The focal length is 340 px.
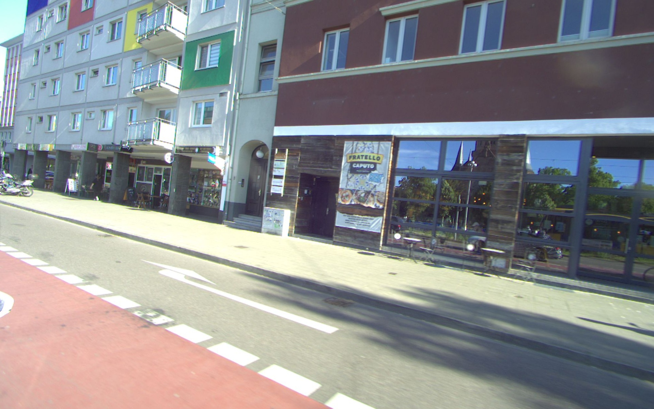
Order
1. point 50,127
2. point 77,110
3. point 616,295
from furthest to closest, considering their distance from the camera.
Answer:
1. point 50,127
2. point 77,110
3. point 616,295

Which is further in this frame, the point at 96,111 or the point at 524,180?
the point at 96,111

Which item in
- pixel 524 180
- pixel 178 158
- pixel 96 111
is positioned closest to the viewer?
pixel 524 180

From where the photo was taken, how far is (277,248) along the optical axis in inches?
407

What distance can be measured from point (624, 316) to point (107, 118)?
26.7 m

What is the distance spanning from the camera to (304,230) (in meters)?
14.0

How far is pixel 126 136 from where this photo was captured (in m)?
20.3

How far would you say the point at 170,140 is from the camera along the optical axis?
57.7 ft

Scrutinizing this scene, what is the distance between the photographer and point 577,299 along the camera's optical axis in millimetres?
7668

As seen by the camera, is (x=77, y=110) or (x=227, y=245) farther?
(x=77, y=110)

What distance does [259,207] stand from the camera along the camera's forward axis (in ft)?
51.3

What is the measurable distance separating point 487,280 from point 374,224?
13.3ft

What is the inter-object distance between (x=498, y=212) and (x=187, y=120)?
14973mm

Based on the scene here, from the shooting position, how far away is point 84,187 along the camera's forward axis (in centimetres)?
2301

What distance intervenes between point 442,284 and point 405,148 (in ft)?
27.4

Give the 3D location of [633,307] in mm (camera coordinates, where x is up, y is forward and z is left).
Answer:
(-2000, 7451, -6770)

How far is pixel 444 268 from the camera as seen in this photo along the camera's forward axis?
9.98 meters

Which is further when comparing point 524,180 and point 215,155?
point 215,155

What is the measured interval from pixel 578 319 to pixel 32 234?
12.8m

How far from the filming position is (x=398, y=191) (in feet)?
47.9

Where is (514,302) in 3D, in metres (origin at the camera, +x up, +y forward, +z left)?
(-1.73, 6.79, -3.75)

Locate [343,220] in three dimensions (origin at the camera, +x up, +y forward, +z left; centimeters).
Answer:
(-23, 1222, -56)

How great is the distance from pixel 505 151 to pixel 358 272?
5519mm
